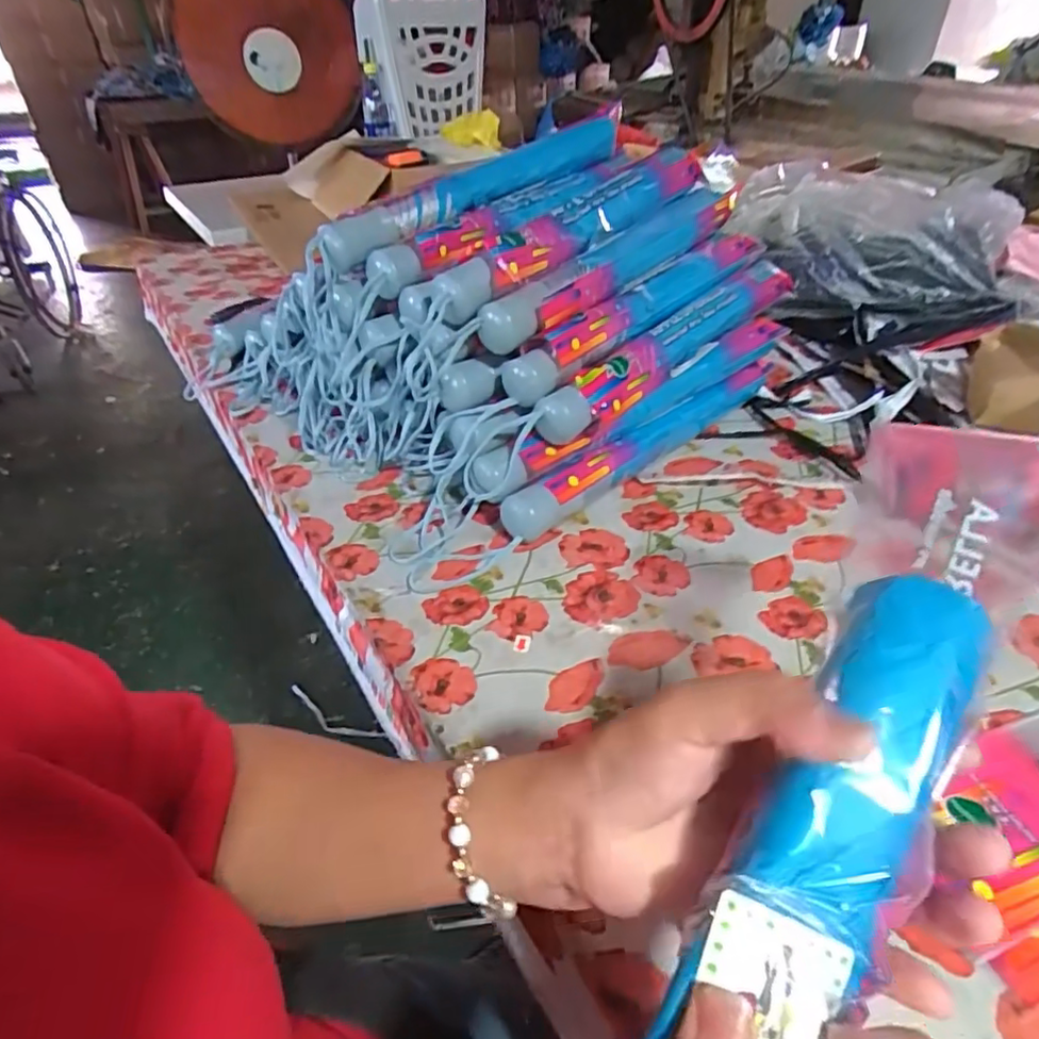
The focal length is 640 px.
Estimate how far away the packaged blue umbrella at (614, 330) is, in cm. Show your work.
Endpoints: (505, 394), (745, 238)
Actual span ≈ 25.3 cm
Apparent span = sqrt((745 - 505)^2 + (394 - 238)^2) = 286 px
Depth = focal length * actual span / apparent span = 640 * 25.3 / 286 = 56.6 cm
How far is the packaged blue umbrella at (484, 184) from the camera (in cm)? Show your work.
Endpoints: (322, 254), (615, 127)
Actual span ≈ 28.9 cm
Apparent span = sqrt((615 - 322)^2 + (254 - 127)^2) = 319 px
Depth = focal length * actual span / apparent span = 640 * 28.9 / 319 = 58.0 cm
